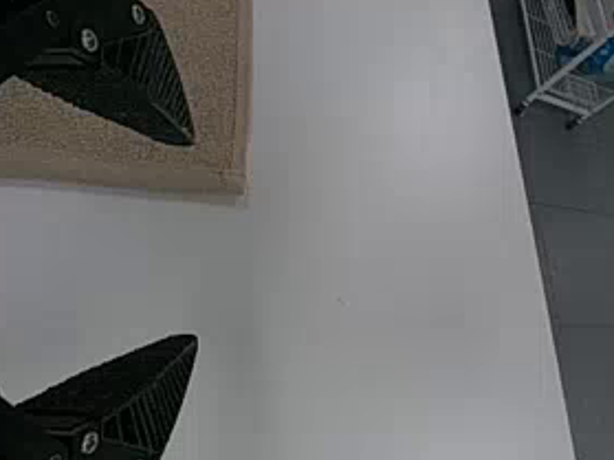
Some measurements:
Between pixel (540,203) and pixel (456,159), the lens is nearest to pixel (456,159).
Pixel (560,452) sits 28.6 centimeters from the camera.
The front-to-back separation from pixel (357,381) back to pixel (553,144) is 132.8 centimeters.
